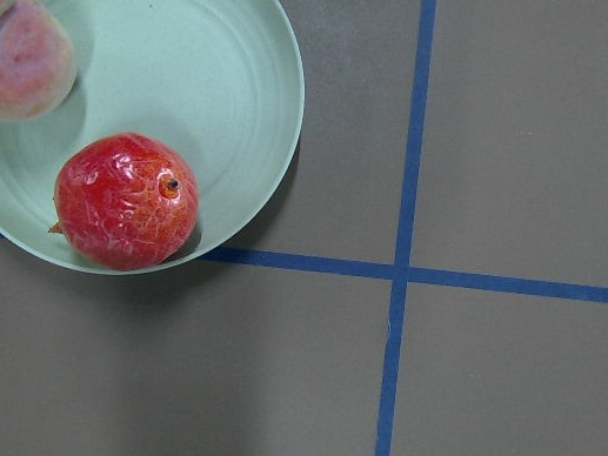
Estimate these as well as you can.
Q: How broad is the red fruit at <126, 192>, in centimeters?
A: 7.8 cm
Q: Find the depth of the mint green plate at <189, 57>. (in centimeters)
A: 37.0 cm
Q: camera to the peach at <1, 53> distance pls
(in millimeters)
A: 300 mm
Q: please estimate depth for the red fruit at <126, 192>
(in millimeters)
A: 292 mm
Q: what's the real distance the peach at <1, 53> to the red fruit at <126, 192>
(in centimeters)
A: 10.6 cm
